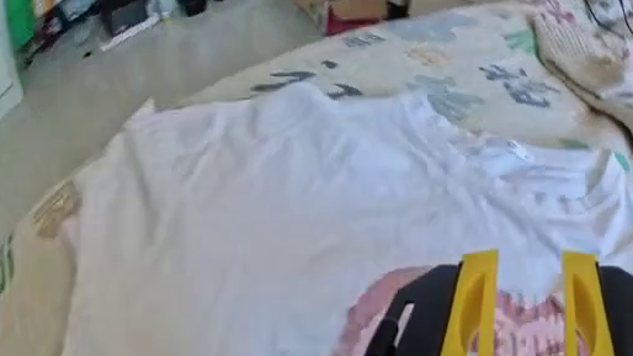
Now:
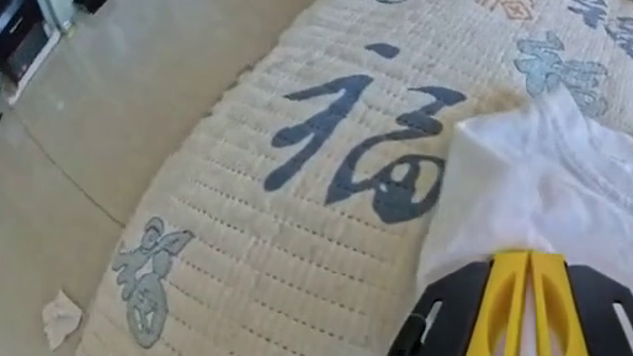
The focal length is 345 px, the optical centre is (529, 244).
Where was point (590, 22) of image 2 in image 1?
[492, 77]
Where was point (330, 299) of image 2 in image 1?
[230, 149]
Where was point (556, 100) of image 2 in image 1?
[409, 96]
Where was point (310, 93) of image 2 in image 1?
[281, 74]
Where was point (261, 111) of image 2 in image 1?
[254, 76]
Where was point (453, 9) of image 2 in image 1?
[387, 54]
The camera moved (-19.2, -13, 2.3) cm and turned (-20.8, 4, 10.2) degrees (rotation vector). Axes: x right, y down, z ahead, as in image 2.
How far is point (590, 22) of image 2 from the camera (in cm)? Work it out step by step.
Same point in image 1: (492, 77)
Lens distortion: too large to triangulate
Depth ≈ 30.5 cm
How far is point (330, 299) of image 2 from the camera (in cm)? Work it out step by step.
Same point in image 1: (230, 149)
Lens distortion: too large to triangulate
Depth ≈ 14.5 cm
